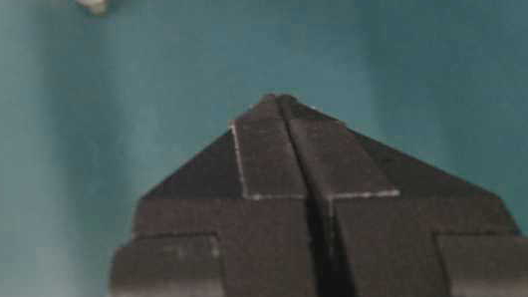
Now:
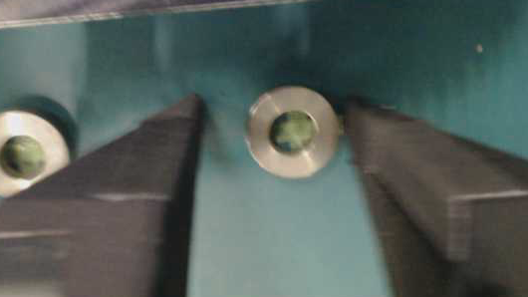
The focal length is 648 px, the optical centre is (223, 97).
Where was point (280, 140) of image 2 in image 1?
out of view
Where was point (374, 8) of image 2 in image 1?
out of view
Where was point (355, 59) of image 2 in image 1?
out of view
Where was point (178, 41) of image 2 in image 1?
out of view
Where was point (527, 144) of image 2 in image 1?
out of view
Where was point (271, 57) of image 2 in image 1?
out of view
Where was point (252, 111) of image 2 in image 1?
out of view
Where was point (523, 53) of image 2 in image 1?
out of view
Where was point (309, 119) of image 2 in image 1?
out of view
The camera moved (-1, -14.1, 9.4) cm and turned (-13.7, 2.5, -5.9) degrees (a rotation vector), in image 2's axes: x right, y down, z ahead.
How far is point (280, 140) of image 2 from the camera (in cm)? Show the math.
In image 1: out of view, so can't triangulate
Depth by eye ≈ 17.0 cm
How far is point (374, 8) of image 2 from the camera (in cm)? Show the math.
In image 1: out of view, so can't triangulate
Depth by eye ≈ 16.3 cm
